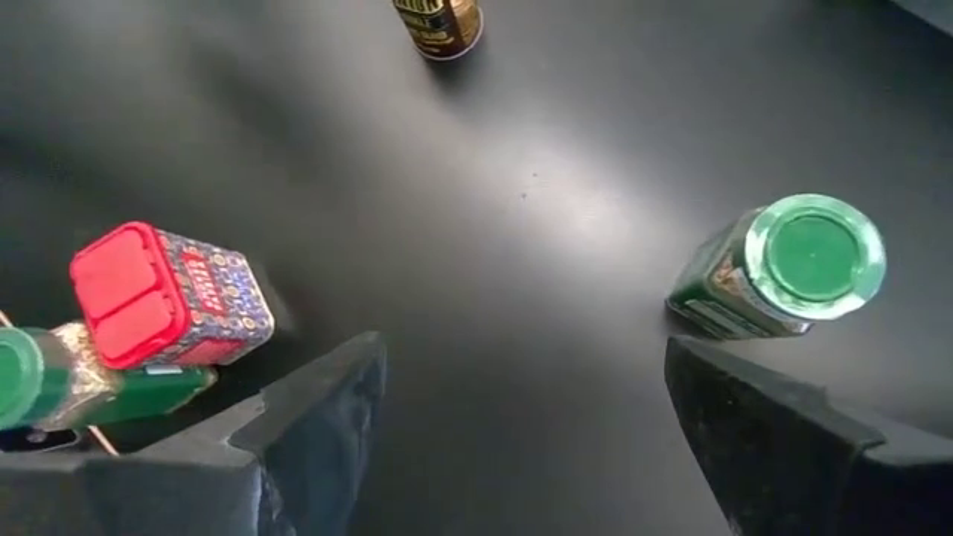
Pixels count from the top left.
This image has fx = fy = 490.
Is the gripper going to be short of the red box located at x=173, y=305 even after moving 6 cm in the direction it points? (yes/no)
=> Yes.
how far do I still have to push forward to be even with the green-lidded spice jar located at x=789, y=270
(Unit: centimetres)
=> 6.1
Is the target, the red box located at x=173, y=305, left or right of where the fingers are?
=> left
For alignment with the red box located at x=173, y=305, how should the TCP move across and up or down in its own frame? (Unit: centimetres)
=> 16.3 left, 4.4 down
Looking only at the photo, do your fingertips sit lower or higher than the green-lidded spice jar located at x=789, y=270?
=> Lower.
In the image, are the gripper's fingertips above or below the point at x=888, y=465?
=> Above.
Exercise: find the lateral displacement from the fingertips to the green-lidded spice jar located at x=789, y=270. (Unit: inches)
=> 3.8 right
